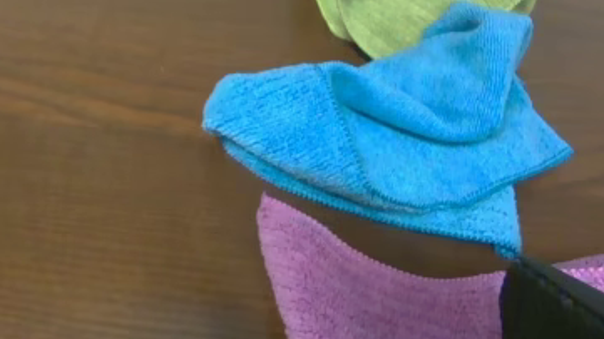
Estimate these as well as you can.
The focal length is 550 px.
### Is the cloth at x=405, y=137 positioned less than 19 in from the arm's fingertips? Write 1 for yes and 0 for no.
1

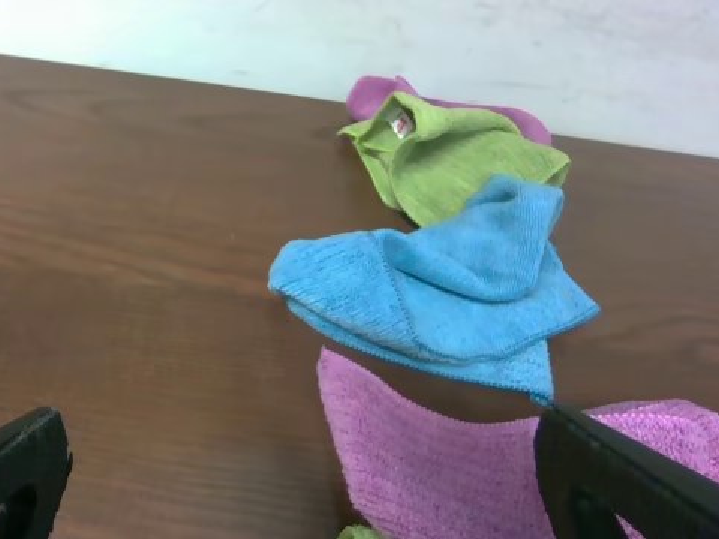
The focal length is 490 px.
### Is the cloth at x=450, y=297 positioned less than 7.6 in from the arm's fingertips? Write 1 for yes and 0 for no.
0

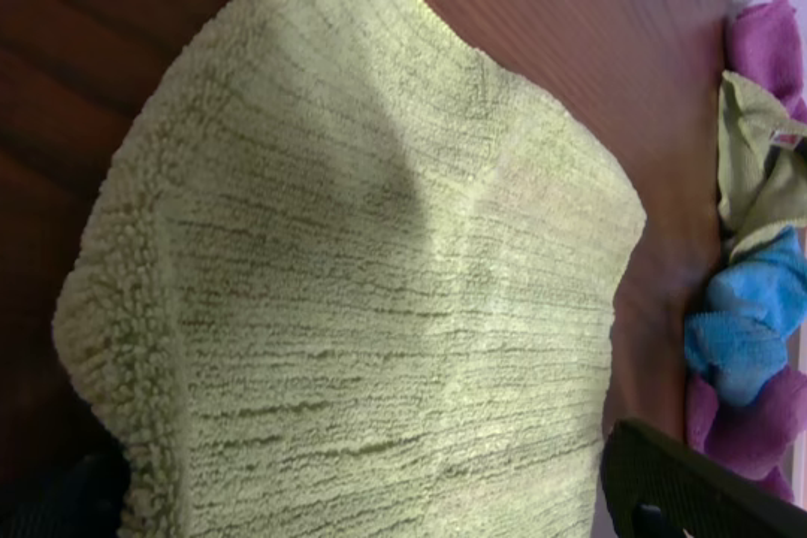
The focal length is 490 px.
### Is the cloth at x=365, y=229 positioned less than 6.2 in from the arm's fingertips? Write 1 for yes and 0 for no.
1

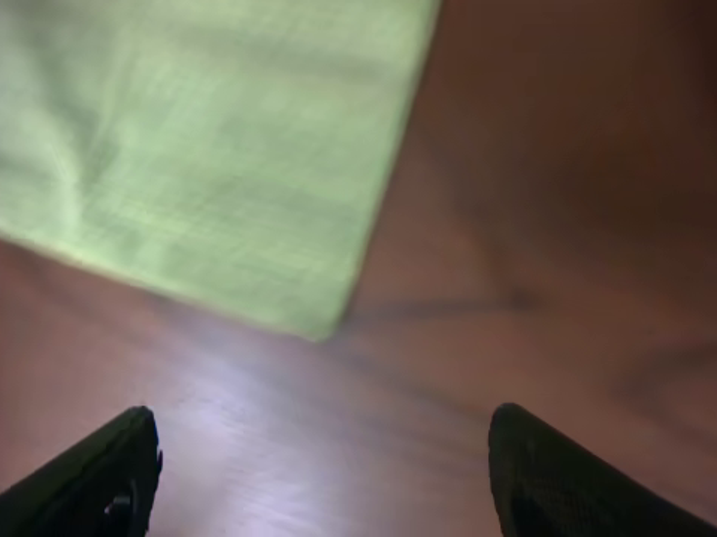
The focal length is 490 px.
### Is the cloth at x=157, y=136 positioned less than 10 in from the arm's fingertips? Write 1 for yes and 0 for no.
1

